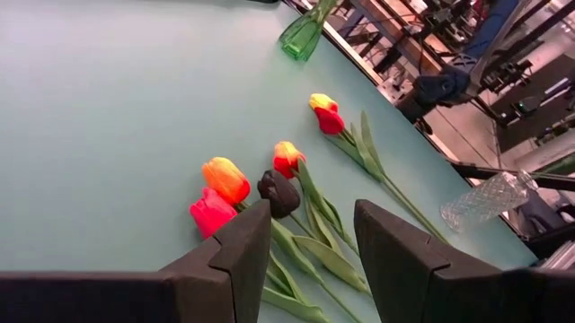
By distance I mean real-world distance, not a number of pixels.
Based on this photo, what's the distance between pixel <110, 39> and pixel <344, 184>? A rough figure will do.

12 inches

What distance is there between pixel <460, 214> and pixel <376, 56>? A rough figure will do.

94 inches

Between pixel <91, 30> and pixel <68, 191>, what's the distance? A rough figure will do.

7 inches

Please report the distance between the lens and pixel <68, 191>. A rough figure will do.

8 inches

How far from the camera would you say pixel <110, 39> is? A rough figure will do.

12 inches

What's the depth to pixel <460, 214>? A rough figure will do.

19 inches

